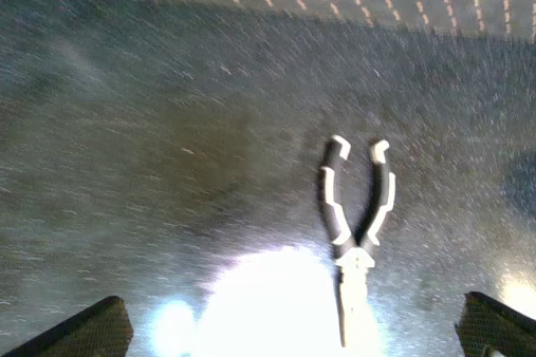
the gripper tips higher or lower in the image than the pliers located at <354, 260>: lower
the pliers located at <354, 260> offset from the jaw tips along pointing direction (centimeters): 15.1
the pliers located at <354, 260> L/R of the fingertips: right
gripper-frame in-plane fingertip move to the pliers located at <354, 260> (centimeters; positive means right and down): 5.0, 9.6
